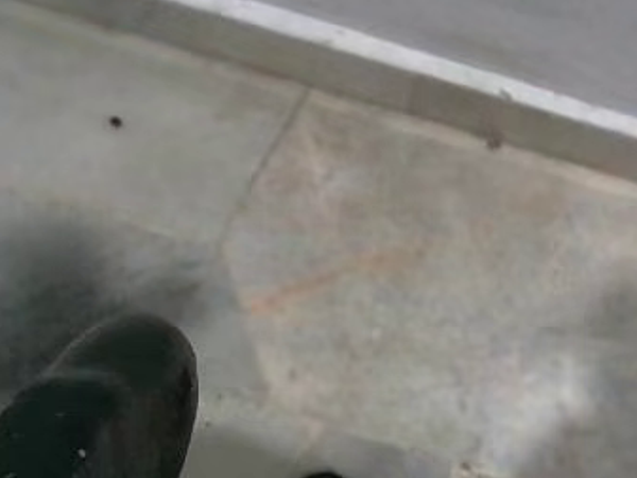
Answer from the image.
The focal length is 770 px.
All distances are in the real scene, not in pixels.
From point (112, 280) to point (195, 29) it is 230 millimetres.
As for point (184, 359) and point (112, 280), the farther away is point (112, 280).
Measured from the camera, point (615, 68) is 558 millimetres away.
